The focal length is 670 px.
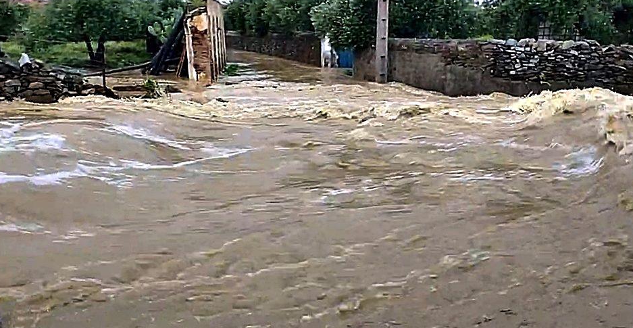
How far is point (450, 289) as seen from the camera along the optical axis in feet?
11.3

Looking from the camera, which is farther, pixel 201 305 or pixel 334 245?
pixel 334 245

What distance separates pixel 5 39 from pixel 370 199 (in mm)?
13170

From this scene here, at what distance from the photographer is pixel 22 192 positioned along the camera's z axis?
491 centimetres

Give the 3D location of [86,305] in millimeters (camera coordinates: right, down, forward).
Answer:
(-1092, 671, 3199)

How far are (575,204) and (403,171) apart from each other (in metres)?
1.52

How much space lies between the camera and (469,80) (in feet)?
41.1

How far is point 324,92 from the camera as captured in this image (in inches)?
496

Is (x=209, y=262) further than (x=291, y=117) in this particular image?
No

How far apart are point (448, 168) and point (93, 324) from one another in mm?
3865

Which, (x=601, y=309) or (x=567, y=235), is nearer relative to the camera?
(x=601, y=309)

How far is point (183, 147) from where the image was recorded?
690 cm

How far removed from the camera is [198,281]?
349 cm

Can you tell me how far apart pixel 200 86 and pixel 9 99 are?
4.60m

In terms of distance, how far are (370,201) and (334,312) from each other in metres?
1.88

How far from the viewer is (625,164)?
6.15m

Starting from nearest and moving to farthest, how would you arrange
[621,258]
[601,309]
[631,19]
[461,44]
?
[601,309] → [621,258] → [461,44] → [631,19]

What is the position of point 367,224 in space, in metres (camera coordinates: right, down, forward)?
(0.34, 0.40, 4.47)

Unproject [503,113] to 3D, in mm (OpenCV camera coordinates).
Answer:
(2703, -722, 9658)

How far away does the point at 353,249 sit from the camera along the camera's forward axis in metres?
4.00

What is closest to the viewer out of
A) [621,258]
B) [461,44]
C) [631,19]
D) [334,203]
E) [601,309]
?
[601,309]

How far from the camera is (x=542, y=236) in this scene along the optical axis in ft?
14.0

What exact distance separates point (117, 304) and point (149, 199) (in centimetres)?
183
